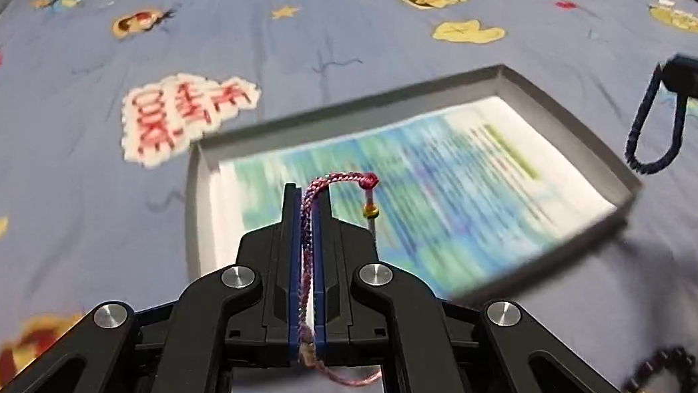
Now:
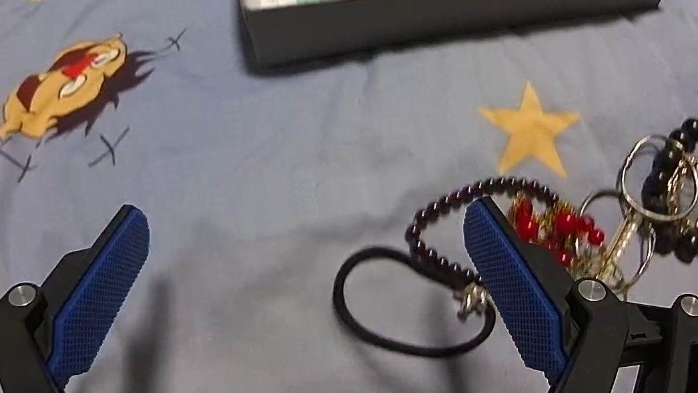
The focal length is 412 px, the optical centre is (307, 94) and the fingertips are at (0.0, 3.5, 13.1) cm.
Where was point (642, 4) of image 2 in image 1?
[609, 228]
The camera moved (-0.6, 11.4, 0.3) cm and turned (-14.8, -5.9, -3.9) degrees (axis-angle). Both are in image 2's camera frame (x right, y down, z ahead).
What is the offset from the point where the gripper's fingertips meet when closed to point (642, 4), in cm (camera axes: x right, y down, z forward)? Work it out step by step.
Same point in image 1: (609, 228)
Lens distortion: too large to triangulate
Depth ≈ 20.9 cm
Right of the camera ≈ 23.1 cm
Down from the camera ≈ -6.2 cm
Offset = (right, down, depth) - fingertips = (23.1, -6.2, 20.9) - (0.0, 3.5, 13.1) = (23.1, -9.7, 7.8) cm
Between the fingers? no
